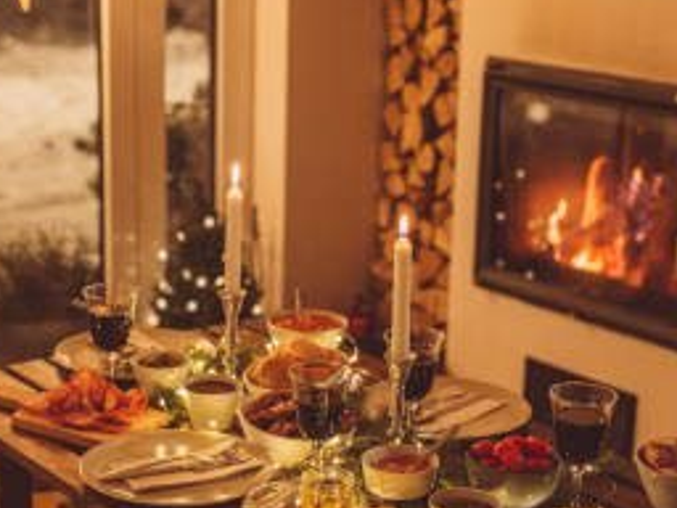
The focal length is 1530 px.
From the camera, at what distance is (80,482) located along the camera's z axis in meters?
2.24

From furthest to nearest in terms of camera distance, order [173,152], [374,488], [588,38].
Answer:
[173,152] → [588,38] → [374,488]

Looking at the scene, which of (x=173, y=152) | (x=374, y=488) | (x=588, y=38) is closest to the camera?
(x=374, y=488)

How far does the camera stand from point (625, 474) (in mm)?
2341

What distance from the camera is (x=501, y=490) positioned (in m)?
2.15

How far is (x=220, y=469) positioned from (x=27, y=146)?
2053 millimetres

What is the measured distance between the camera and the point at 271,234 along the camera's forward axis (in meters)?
4.48

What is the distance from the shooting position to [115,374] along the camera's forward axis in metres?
2.63

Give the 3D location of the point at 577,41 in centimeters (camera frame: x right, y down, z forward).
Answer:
(58, -51, 374)

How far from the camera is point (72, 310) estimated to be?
4.23 metres

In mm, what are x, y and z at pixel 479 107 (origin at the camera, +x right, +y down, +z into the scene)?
(366, -380, 4009)

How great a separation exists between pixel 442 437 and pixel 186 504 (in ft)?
1.42

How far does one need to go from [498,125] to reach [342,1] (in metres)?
0.71

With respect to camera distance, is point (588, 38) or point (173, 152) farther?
point (173, 152)

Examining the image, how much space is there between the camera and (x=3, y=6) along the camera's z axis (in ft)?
12.9

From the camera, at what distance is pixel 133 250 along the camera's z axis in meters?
4.29

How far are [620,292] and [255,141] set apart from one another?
128 centimetres

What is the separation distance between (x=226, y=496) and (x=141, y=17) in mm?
2258

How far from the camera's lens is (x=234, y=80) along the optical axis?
14.5 feet

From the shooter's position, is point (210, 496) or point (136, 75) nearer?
point (210, 496)

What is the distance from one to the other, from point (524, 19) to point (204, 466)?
196 centimetres

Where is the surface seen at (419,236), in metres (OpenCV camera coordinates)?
(0.23, -0.05, 4.49)

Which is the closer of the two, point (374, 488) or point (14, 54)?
point (374, 488)
